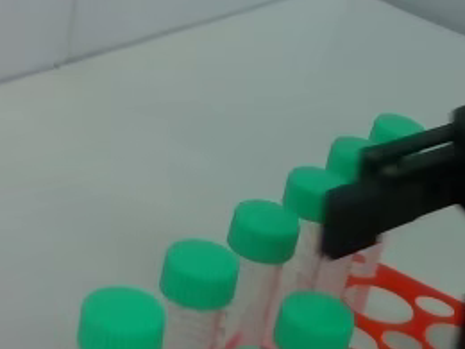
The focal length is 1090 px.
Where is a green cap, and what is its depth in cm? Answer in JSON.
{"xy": [122, 319], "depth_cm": 26.2}
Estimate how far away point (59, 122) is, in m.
0.60
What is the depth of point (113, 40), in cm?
69.7
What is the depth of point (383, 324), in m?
0.42
